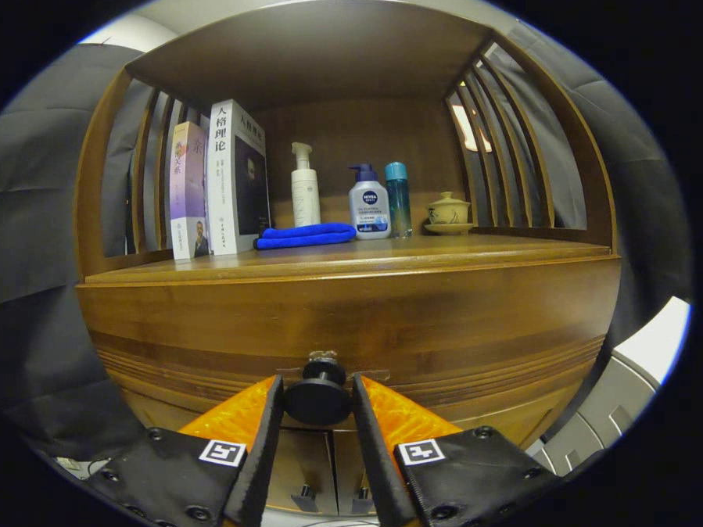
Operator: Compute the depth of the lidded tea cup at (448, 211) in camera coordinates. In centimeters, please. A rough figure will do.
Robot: 40 centimeters
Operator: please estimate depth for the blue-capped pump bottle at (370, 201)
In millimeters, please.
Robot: 385 millimeters
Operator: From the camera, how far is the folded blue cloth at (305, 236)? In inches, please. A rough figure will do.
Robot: 13 inches
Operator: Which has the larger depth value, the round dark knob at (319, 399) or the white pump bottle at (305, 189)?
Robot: the white pump bottle
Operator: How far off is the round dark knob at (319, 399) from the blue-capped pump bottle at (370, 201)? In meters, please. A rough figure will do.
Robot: 0.33 meters
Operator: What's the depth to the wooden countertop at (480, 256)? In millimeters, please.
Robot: 154 millimeters
